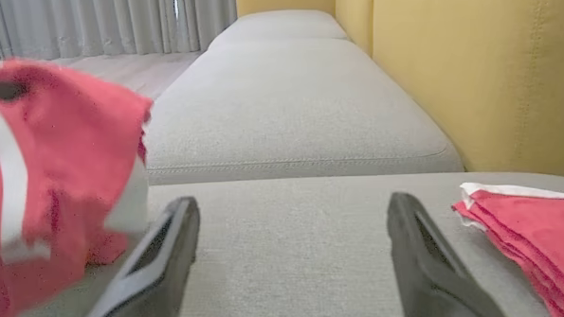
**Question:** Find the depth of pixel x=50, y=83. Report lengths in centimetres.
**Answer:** 26.9cm

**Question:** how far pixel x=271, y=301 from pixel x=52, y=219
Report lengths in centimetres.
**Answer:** 14.6cm

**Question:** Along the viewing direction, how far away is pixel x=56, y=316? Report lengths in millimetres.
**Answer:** 296mm

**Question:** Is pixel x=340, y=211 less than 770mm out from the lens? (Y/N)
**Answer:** Y

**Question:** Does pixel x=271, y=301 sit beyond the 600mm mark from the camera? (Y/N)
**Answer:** N

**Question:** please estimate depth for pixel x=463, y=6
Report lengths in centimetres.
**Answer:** 75.4cm

